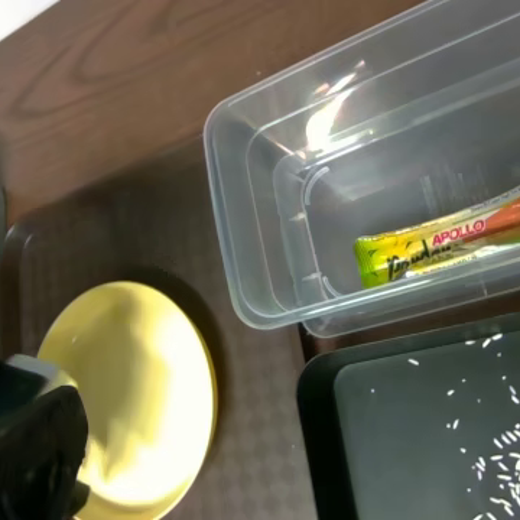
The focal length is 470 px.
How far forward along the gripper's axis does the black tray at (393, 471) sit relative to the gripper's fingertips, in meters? Approximately 0.139 m.
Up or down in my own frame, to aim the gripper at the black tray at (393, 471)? It's down in the gripper's frame.
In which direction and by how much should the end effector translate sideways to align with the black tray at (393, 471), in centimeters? Close to 5.1 cm right.
